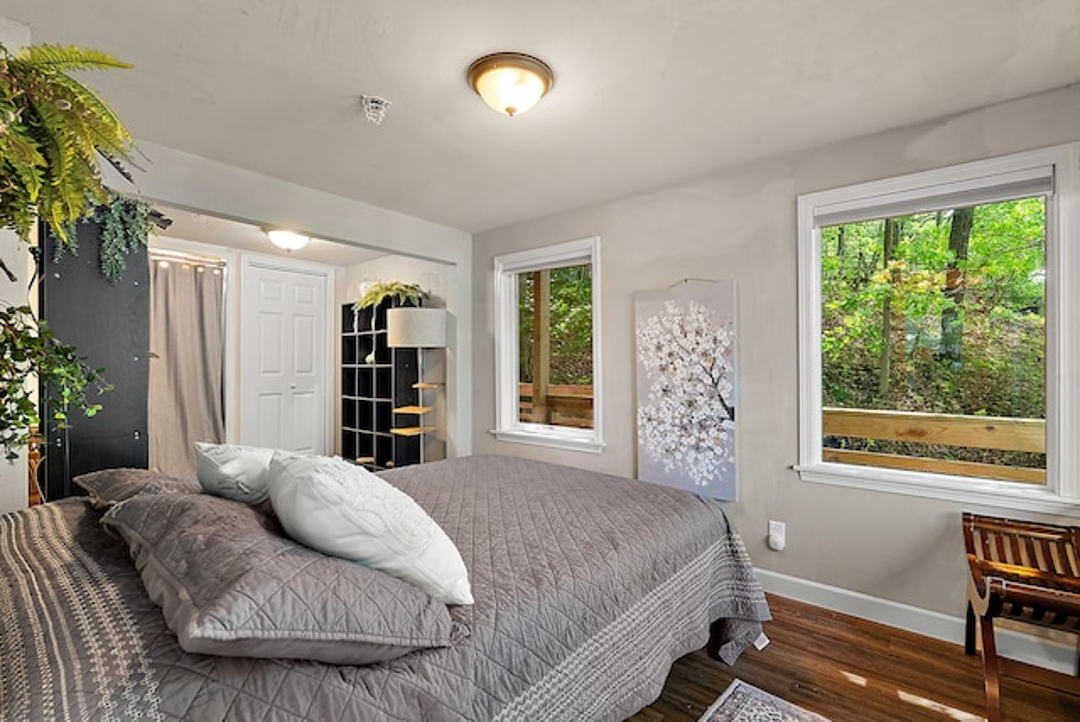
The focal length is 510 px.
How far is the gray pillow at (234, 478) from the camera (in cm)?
148.4
